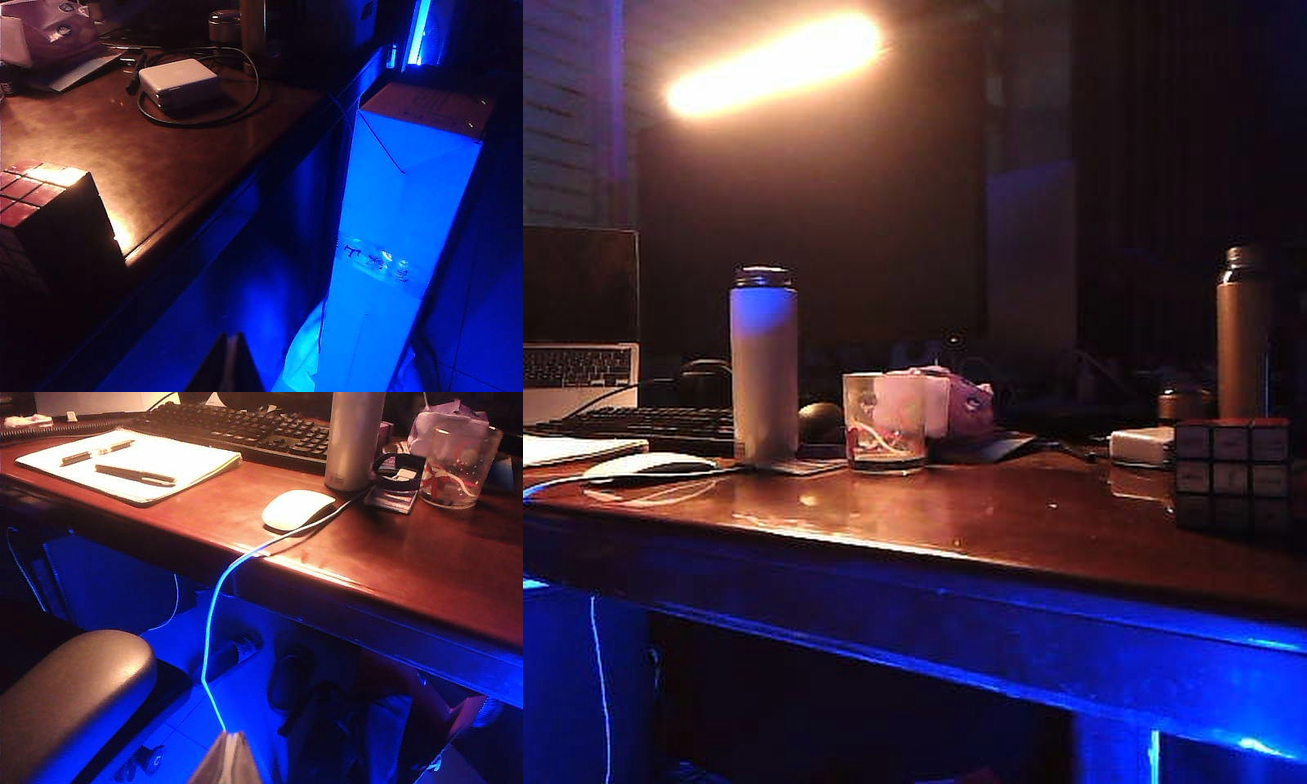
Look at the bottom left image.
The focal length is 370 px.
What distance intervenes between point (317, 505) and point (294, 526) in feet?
0.19

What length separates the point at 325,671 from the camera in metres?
1.22

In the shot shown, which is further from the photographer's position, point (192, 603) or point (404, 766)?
point (192, 603)

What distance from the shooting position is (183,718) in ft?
3.60

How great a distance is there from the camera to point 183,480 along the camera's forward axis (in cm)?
52.8

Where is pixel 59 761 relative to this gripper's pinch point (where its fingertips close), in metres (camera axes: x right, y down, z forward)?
(-0.135, 0.081, 0.161)

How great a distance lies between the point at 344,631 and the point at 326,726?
50.0 cm

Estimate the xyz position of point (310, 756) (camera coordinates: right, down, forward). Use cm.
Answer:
(9.4, 37.8, 83.9)

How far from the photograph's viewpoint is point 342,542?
40.6cm

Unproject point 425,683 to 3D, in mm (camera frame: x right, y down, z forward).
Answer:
(321, 193, 764)

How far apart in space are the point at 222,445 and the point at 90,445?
0.23 m

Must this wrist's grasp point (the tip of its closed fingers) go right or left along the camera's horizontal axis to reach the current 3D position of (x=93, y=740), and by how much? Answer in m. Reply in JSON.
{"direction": "left", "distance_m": 0.123}

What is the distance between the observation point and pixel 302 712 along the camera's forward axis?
108.5 centimetres

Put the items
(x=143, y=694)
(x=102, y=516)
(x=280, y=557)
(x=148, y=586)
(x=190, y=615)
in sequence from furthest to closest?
(x=190, y=615) → (x=148, y=586) → (x=102, y=516) → (x=280, y=557) → (x=143, y=694)

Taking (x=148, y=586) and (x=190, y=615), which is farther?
(x=190, y=615)

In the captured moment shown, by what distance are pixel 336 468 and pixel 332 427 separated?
2.10 inches

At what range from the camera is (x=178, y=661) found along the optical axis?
1.25 m

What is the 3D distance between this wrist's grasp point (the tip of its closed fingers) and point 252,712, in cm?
106.6

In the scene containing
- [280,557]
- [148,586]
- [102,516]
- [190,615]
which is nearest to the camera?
[280,557]

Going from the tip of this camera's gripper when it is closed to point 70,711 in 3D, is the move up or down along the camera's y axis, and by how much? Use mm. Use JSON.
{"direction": "down", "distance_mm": 52}

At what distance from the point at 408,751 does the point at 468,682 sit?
1.611ft

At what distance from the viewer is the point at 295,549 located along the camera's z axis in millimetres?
392

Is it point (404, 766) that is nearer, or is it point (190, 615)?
point (404, 766)

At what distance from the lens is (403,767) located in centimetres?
70.6

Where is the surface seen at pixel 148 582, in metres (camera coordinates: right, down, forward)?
(-0.378, -0.022, 1.169)

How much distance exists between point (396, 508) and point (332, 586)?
0.630 feet

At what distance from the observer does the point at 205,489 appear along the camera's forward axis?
0.52m
